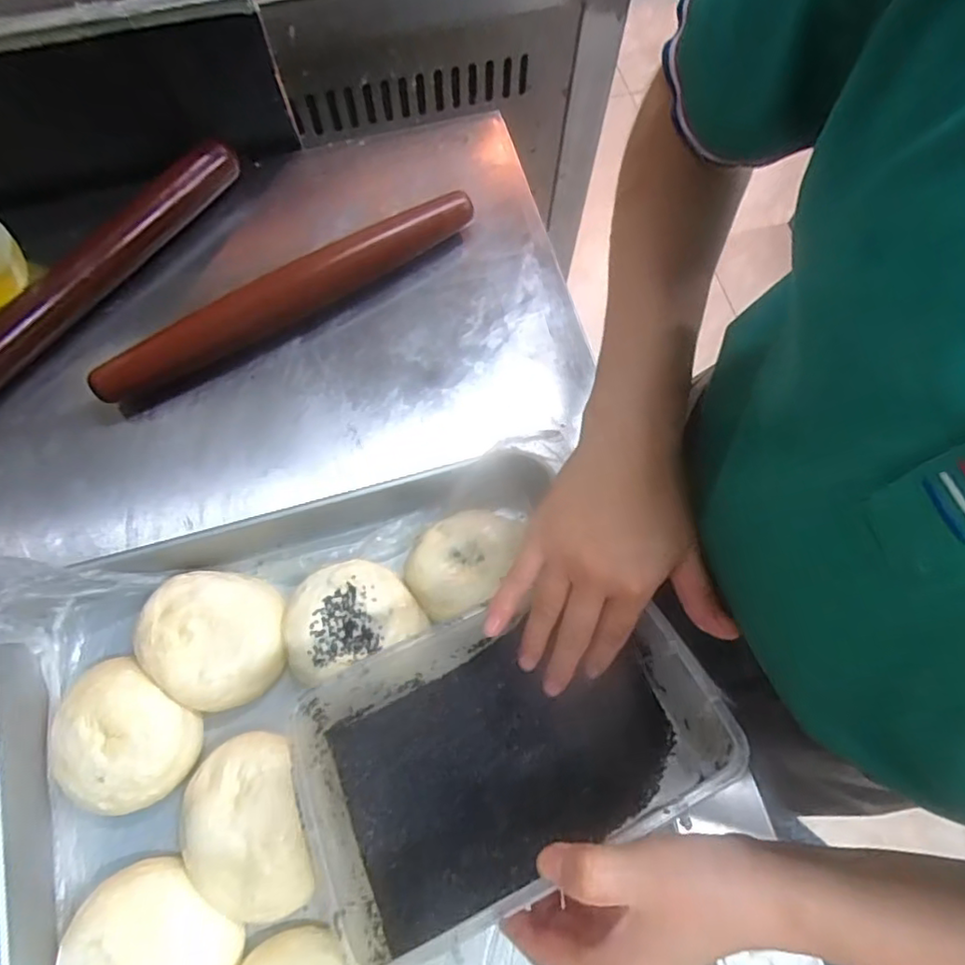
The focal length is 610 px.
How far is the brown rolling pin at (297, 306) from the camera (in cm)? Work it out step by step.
Edge pixels: (93, 394), (472, 204)
Real span ≈ 36.2 cm
Apparent span = √((472 − 93)² + (394 − 204)²) = 424 px
Depth = focal length × real span ÷ apparent span = 610 × 36.2 ÷ 424 = 52.1 cm
